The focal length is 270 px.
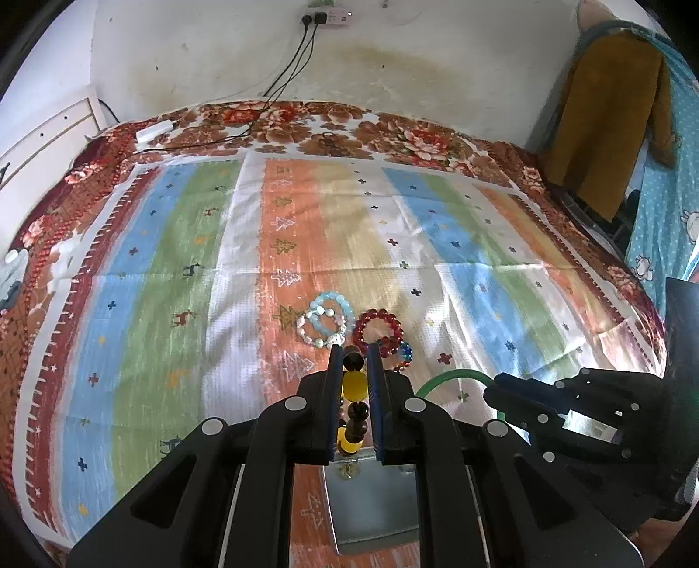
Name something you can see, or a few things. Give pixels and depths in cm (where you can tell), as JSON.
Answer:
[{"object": "floral bedspread", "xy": [393, 131], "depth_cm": 83.9}, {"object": "mustard garment", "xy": [612, 109]}, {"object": "bed", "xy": [175, 271], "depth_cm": 33.2}, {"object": "striped blanket", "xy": [459, 245], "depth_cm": 51.4}, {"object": "stained plaster wall", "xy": [393, 57]}]

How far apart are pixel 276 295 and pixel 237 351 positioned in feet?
0.319

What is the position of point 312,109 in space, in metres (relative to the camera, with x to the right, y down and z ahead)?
(-0.149, -0.644, 0.802)

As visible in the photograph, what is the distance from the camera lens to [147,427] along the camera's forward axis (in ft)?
0.622

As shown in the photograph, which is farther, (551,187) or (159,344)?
(551,187)

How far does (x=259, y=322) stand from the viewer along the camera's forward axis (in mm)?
315

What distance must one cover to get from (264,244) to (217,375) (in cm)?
22.8

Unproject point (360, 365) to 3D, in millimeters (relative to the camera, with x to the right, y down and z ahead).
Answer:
(3, 34, 114)

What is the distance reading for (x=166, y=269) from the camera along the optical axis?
33.1 centimetres

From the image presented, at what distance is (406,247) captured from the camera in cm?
47.0

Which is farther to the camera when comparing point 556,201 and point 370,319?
point 556,201

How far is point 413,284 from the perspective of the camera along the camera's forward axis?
1.352ft

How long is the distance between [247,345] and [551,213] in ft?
3.649

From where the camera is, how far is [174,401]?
8.65 inches

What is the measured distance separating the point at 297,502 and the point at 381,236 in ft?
1.385

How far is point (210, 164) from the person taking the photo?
55.3 centimetres

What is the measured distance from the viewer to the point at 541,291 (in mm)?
479
